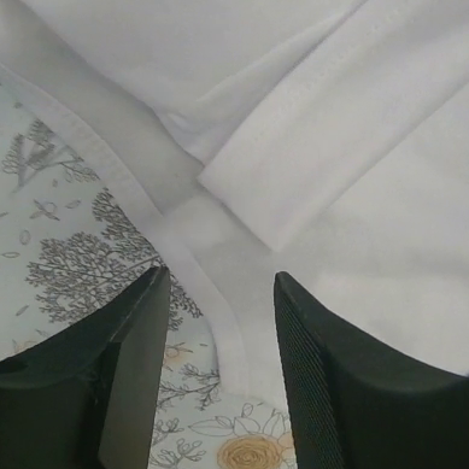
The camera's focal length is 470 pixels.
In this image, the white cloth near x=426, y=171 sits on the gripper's right.
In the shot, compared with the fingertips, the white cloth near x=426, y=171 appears higher.
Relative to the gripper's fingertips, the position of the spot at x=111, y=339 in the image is lower.
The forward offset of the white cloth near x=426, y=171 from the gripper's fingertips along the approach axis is 64 mm.
